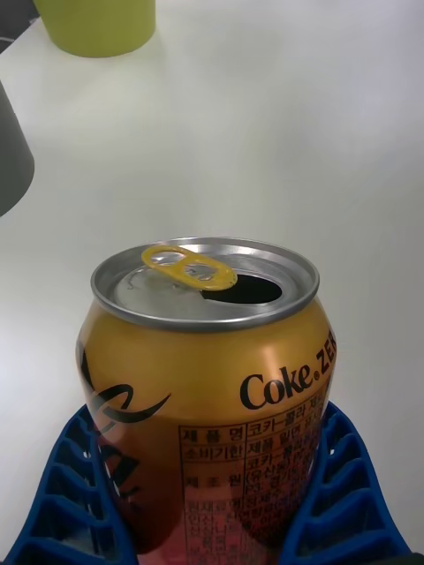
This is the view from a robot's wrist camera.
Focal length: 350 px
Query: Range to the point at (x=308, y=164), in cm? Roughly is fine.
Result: 40 cm
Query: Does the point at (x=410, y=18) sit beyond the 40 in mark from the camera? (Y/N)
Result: N
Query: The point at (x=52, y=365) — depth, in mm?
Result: 290 mm
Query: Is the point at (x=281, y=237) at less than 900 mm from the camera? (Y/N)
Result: Y
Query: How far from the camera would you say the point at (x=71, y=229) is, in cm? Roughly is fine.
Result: 35 cm
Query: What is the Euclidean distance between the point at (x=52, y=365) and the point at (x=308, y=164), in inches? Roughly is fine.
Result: 13 in
